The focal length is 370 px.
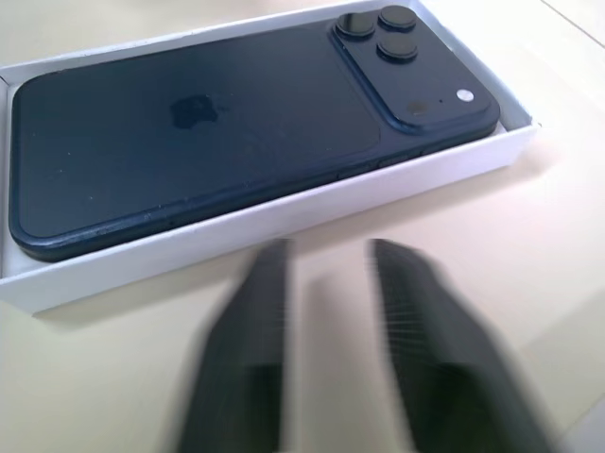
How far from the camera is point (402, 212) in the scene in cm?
13.4

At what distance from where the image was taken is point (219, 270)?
11.4 cm

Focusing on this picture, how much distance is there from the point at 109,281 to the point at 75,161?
0.040 metres

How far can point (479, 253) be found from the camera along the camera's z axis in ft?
0.418

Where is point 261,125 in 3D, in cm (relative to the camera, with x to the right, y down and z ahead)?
(-1.2, -3.4, 12.6)

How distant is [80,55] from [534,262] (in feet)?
0.621

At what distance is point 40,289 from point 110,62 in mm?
93

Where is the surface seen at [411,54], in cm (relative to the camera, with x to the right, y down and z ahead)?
(4.5, -6.9, 14.8)

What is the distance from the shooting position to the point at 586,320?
116 millimetres

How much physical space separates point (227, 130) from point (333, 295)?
0.211ft

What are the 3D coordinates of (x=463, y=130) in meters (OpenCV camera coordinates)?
(0.059, -0.034, 0.132)

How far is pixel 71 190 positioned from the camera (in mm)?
111

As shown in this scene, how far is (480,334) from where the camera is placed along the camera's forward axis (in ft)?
0.216

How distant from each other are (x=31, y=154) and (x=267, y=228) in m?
0.080

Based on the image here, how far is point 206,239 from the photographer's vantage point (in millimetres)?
111

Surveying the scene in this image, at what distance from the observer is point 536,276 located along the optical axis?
0.124 meters

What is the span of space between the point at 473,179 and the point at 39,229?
0.485ft

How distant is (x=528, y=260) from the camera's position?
0.127 meters
